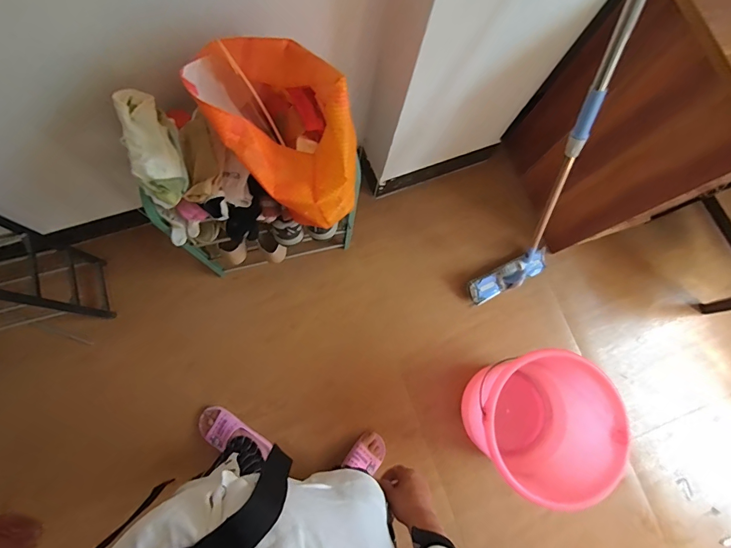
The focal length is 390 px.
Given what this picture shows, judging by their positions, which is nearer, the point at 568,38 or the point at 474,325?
the point at 568,38

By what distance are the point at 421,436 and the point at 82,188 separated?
1266mm

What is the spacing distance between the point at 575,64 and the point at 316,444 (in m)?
1.276

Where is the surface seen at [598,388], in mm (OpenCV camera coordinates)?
(615, 303, 1026)

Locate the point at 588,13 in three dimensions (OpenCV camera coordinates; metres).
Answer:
(0.473, -0.552, 0.822)

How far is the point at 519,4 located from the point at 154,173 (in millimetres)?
736

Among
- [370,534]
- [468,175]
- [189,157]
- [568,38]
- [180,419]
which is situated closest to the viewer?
[370,534]

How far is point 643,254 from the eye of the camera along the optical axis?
1.330 m

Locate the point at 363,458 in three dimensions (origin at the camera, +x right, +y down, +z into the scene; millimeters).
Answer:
(-7, 530, 1109)

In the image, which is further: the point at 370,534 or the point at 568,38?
the point at 568,38

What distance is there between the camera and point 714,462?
3.944 feet

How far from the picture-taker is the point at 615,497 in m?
1.156

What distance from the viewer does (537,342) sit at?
126.3 cm

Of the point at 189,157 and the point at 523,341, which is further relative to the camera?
the point at 523,341

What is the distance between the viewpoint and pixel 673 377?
126.6 centimetres

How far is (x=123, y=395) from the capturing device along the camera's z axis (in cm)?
128.1

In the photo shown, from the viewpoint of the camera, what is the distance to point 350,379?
1.196 metres

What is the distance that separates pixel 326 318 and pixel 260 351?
0.227 m

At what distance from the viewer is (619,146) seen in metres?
0.995

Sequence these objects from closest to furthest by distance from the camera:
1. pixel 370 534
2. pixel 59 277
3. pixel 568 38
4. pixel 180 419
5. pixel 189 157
pixel 370 534 → pixel 189 157 → pixel 568 38 → pixel 59 277 → pixel 180 419

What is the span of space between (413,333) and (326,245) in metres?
0.398

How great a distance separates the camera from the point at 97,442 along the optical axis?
1.276 m

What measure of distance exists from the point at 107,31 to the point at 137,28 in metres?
0.062
